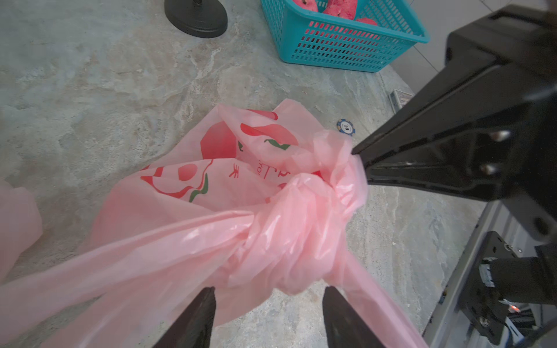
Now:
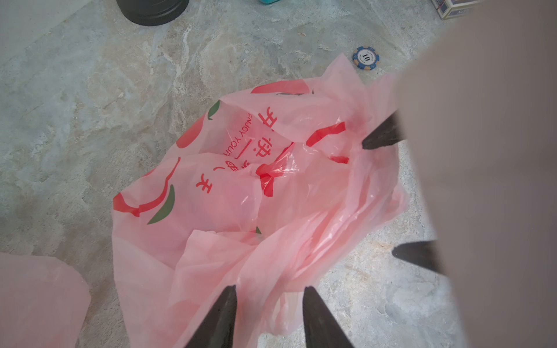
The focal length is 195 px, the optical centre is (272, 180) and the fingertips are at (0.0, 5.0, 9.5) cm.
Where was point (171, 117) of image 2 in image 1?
[181, 106]
